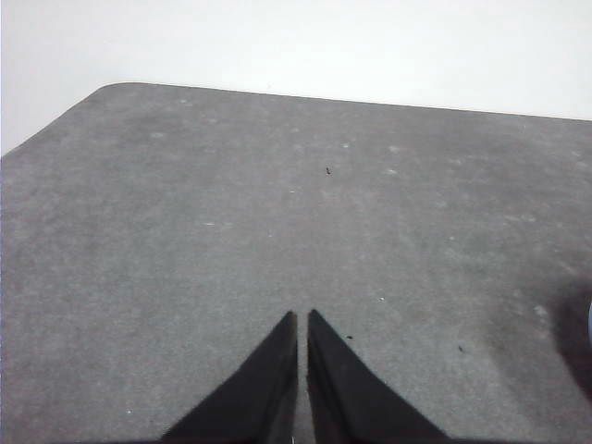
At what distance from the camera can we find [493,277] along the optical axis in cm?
34.1

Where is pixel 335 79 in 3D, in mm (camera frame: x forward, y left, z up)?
(696, -53, 237)

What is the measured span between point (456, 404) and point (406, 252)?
14.4 centimetres

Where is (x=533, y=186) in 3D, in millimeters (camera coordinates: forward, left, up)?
(496, -270, 42)

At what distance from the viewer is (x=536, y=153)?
23.18 inches

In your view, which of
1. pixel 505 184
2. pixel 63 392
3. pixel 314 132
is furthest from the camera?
pixel 314 132

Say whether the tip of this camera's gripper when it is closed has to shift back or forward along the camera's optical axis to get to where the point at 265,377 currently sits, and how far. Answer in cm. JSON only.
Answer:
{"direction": "back", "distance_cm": 3.8}

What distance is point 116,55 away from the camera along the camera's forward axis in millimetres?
666

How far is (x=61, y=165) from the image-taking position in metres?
0.438

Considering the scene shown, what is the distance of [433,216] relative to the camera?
0.416m

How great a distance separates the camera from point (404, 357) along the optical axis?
0.264 meters

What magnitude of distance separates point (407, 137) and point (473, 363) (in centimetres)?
39.5

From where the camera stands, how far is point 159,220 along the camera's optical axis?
1.205ft

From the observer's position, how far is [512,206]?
448mm

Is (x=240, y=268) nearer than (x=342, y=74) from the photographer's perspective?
Yes

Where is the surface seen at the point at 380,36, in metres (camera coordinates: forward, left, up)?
(0.661, -0.121, 0.292)

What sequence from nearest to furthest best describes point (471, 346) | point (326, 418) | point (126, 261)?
point (326, 418), point (471, 346), point (126, 261)

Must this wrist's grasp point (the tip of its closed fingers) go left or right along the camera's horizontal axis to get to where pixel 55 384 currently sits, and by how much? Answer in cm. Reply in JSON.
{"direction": "left", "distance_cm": 13.5}

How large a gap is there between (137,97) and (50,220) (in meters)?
0.340

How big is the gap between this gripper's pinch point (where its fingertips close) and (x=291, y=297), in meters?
0.180

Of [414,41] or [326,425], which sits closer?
[326,425]

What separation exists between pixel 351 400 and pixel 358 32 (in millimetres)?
671

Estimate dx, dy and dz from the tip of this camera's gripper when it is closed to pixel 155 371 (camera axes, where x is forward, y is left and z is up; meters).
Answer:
(0.118, 0.085, -0.055)

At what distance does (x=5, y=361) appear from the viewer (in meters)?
0.237

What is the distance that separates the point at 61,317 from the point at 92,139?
296mm

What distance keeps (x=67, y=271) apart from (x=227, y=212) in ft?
0.453
